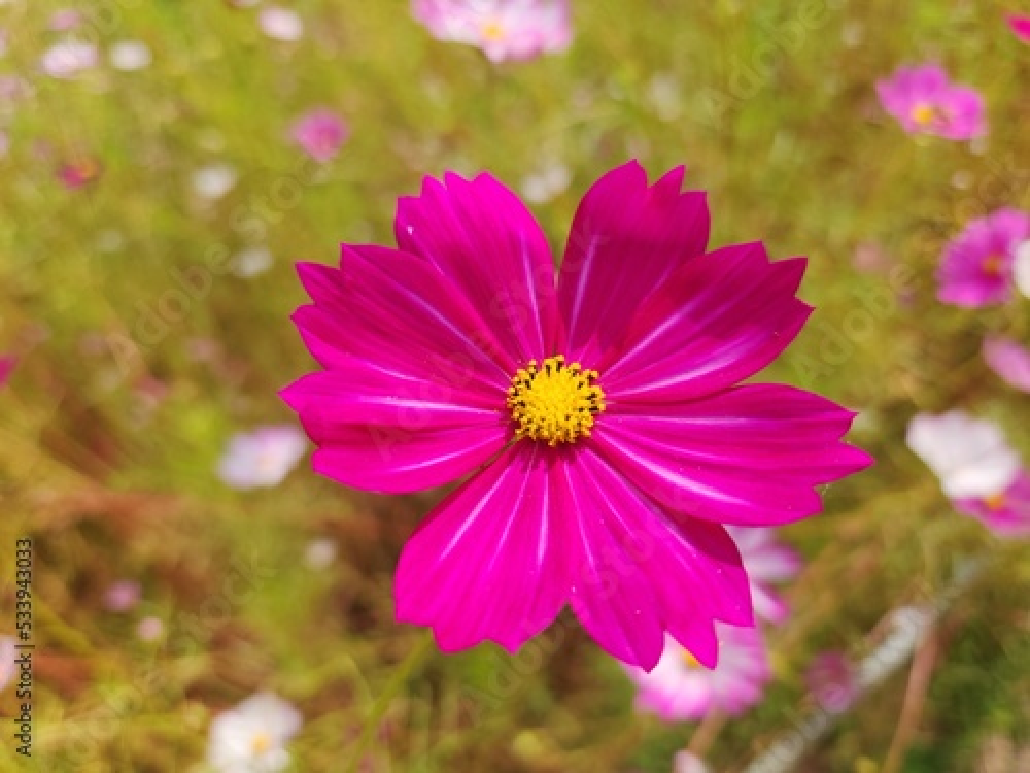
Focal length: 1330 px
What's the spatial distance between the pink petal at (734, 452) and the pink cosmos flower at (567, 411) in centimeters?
2 centimetres.
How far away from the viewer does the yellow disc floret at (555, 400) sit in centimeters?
18 centimetres.
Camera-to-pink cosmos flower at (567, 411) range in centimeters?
18 centimetres.
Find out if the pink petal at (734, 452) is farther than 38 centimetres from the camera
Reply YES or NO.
NO.
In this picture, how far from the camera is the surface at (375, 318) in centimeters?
17 centimetres.
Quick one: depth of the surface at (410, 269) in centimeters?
17 centimetres.
